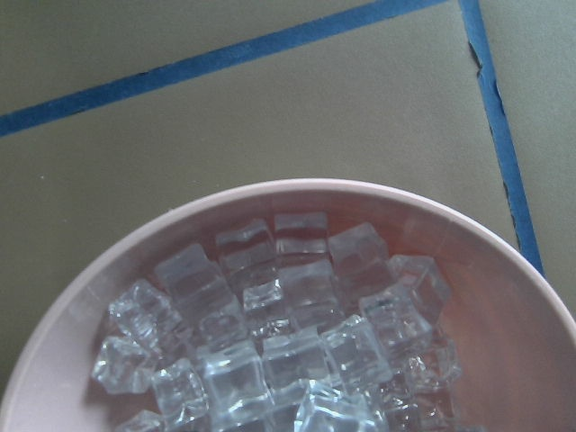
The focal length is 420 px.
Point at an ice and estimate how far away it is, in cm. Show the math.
Pixel: (124, 364)
Endpoints: (97, 358), (150, 377)
Apparent span = sqrt((150 - 97)^2 + (377 - 358)^2) = 56 px
Real span: about 2.3 cm
Distance from the camera = focal length * real span / apparent span = 420 * 2.3 / 56 = 17.2 cm
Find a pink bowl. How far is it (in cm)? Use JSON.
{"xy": [513, 328], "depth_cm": 16.1}
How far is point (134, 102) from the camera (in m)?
0.214
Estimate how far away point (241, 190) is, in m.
0.125
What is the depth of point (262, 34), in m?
0.214
